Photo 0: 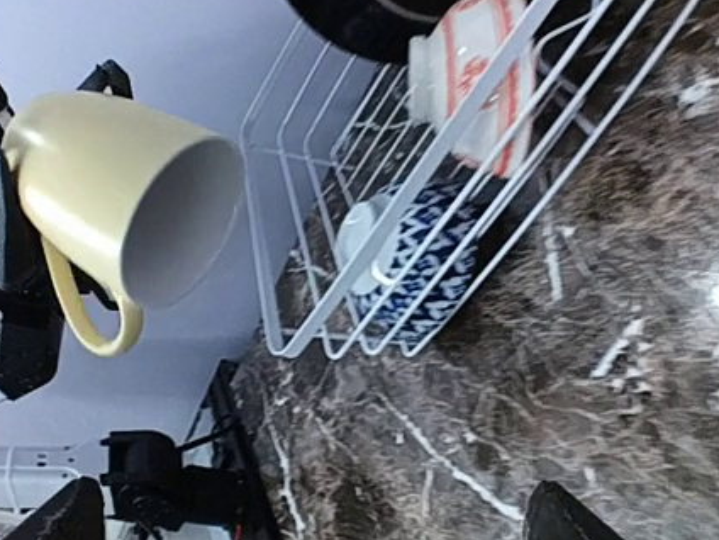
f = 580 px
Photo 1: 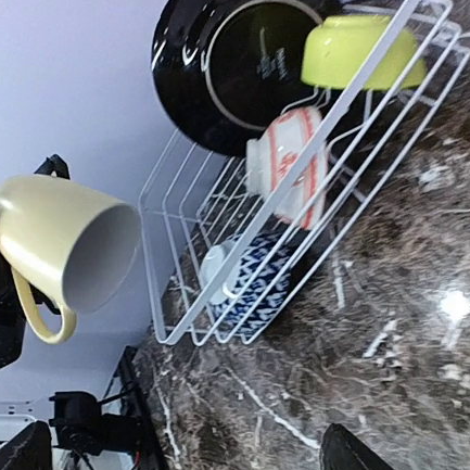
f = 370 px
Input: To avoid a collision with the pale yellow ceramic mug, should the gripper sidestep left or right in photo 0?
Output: right
